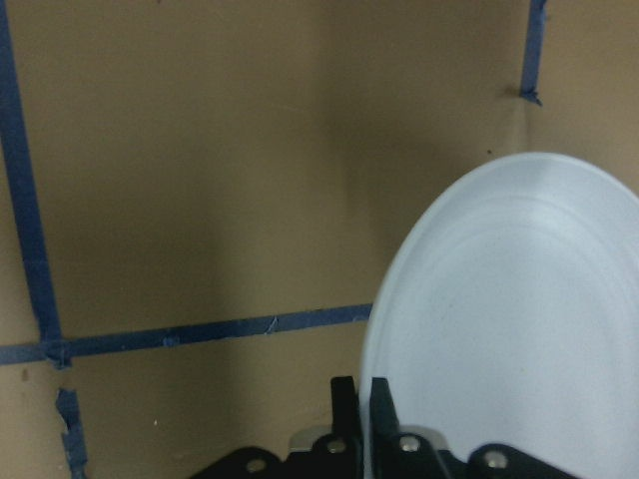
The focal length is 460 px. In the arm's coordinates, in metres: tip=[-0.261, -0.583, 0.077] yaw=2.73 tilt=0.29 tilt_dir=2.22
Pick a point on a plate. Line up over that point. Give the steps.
Plate: at (502, 334)
Spot straight below the gripper: (302, 307)
Offset right in the picture ≈ 0.075 m
Offset up in the picture ≈ 0.005 m, after correcting for the viewing angle (in raw pixels, the point is below the landing spot)
Picture right, in the arm's axes = (cos(yaw), sin(yaw)) = (cos(2.73), sin(2.73)) = (-0.916, 0.400)
Picture up, in the arm's axes = (-sin(yaw), cos(yaw)) = (-0.400, -0.916)
Move = offset right * picture right + offset up * picture up = 0.075 * (-0.916, 0.400) + 0.005 * (-0.400, -0.916) = (-0.071, 0.025) m
New position = tip + move = (-0.261, -0.583) + (-0.071, 0.025) = (-0.332, -0.558) m
Distance to move = sqrt((-0.071)^2 + 0.025^2) = 0.075 m
Lined up already (within 0.02 m)? 0.075 >= 0.02, so no
